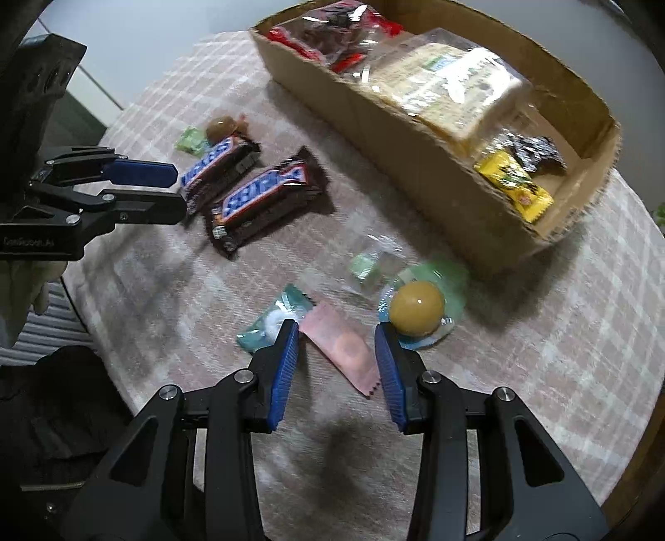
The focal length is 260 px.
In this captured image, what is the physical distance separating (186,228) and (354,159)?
12.7 centimetres

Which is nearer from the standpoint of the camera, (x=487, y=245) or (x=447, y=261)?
(x=487, y=245)

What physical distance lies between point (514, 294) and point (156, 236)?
0.822 ft

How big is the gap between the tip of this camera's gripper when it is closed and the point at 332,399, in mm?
35

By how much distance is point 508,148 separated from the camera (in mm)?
130

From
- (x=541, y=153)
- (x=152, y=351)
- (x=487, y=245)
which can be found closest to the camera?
(x=487, y=245)

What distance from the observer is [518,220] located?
66 millimetres

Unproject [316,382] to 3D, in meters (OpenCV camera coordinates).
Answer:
(-0.009, 0.062, 0.122)

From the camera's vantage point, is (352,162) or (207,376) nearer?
(207,376)

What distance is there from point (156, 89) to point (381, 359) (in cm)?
46.3

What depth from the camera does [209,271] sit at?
0.150m

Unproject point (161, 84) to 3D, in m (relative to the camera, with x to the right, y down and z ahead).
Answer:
(-0.273, -0.283, 0.260)

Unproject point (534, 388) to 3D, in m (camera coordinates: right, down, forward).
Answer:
(0.116, 0.072, 0.100)

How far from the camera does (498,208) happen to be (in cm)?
7.1

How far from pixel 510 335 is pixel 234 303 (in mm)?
160

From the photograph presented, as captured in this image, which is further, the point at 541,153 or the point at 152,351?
the point at 152,351

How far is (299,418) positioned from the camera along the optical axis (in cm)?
11.8

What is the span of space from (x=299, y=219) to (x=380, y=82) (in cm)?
9.9

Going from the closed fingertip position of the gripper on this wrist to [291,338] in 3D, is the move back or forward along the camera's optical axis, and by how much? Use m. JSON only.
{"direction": "back", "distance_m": 0.023}

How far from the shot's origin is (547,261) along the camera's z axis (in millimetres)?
118

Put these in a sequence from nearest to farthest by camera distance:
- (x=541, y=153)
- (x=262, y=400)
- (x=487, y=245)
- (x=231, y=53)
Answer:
(x=262, y=400)
(x=487, y=245)
(x=541, y=153)
(x=231, y=53)

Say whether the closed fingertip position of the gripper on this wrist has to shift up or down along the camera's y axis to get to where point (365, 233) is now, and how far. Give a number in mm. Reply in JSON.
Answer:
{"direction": "up", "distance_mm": 53}

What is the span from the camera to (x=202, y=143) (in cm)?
18.5

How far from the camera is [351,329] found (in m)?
0.124

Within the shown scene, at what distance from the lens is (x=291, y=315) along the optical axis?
128mm

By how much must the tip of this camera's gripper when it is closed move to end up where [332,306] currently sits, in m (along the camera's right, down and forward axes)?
(-0.002, -0.014, 0.004)
